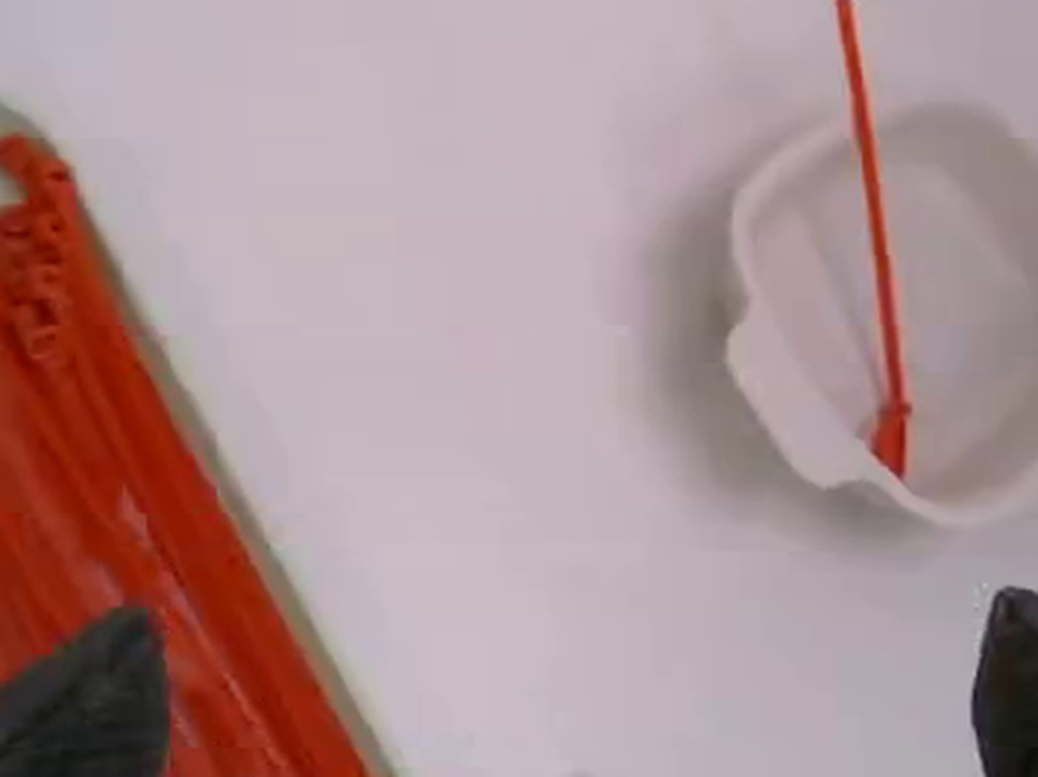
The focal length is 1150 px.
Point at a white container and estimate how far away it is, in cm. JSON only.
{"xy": [1018, 306], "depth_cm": 48.1}
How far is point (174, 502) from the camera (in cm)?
29.0
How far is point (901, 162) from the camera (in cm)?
48.1
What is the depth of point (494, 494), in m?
0.342
